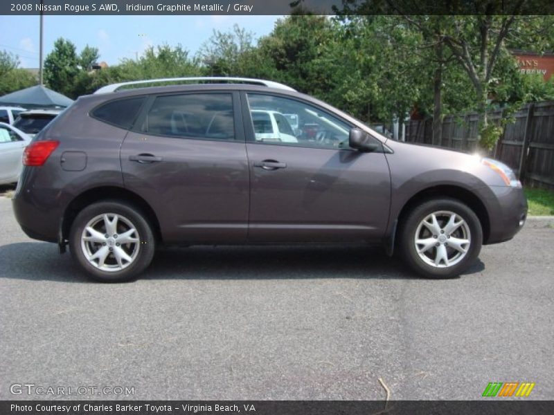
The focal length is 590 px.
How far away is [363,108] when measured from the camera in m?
26.1

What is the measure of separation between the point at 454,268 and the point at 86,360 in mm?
3432

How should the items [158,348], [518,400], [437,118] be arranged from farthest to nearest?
1. [437,118]
2. [158,348]
3. [518,400]

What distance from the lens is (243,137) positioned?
18.2ft

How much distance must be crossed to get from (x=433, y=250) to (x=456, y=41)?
21.7ft

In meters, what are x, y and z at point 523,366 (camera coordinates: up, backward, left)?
(-1.01, -3.74, -1.56)

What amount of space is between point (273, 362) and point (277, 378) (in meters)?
0.22

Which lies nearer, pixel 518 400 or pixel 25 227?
pixel 518 400

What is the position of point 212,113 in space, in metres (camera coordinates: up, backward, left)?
(0.91, -5.65, 0.62)

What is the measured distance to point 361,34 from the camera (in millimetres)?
11500

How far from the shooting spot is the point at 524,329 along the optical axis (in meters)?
4.38

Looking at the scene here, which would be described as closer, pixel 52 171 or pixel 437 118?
pixel 52 171

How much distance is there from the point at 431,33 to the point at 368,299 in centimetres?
727

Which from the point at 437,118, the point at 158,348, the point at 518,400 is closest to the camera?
the point at 518,400

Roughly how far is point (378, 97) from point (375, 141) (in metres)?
11.2

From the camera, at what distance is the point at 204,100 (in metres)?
5.68

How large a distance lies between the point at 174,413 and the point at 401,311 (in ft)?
7.31

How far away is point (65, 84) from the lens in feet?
219

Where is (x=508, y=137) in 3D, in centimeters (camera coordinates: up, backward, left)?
(170, -1430, -562)

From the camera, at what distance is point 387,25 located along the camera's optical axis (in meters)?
12.3

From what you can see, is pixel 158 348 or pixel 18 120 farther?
pixel 18 120

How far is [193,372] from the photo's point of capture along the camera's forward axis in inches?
145

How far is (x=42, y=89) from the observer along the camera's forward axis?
2323 cm
